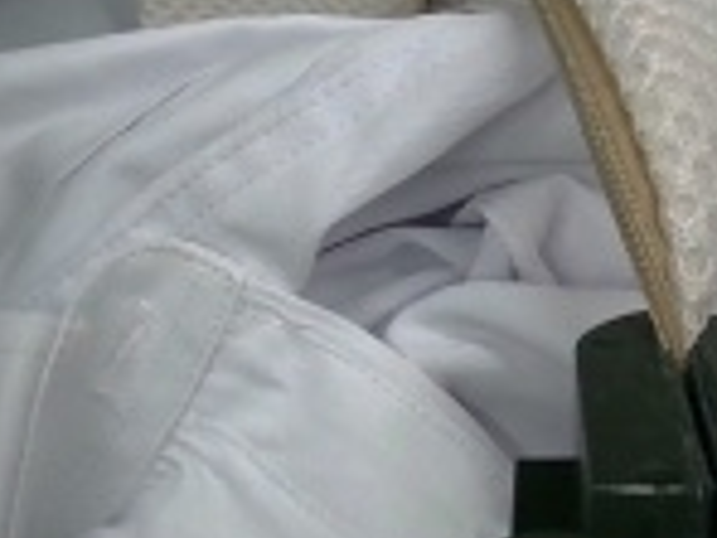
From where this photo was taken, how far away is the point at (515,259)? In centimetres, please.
17.0 cm.
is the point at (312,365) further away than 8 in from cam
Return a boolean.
False
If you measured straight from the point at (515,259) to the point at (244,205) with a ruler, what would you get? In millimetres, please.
47 mm.
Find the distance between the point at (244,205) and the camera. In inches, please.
5.8 in.
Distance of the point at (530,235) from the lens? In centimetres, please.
17.0 cm.
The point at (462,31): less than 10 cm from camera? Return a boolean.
False
